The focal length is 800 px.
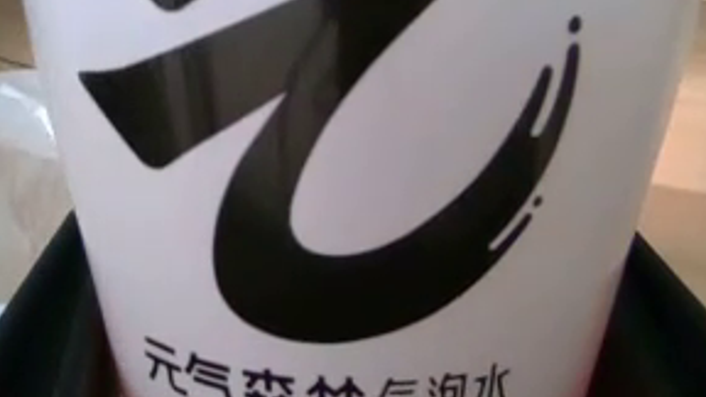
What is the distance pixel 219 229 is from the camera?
69 mm

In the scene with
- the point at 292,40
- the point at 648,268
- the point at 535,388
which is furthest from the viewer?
the point at 648,268

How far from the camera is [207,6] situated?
61mm

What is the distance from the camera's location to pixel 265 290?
7.1 cm

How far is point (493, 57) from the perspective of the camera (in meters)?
0.063

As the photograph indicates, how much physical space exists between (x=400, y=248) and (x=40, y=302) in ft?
0.152

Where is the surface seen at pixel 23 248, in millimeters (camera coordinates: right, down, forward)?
(-226, 35, 527)

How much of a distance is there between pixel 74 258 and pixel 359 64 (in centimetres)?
5.4

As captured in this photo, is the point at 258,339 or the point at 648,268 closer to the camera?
the point at 258,339

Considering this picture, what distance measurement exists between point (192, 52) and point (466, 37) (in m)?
0.021

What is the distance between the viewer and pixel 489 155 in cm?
6.7

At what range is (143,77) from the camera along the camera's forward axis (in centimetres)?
6.5

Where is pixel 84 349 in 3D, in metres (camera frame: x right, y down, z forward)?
(-0.030, 0.017, 0.086)

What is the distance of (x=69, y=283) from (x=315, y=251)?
4.1 cm

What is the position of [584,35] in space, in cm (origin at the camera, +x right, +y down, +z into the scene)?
(1.8, -1.3, 6.5)

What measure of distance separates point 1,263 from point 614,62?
0.518 meters

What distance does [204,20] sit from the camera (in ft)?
0.201

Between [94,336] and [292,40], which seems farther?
[94,336]

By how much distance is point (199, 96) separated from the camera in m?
0.064

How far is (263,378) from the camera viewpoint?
0.247ft

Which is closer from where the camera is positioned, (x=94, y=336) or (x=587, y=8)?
(x=587, y=8)

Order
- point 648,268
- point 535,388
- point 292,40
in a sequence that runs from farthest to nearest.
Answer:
point 648,268 > point 535,388 > point 292,40
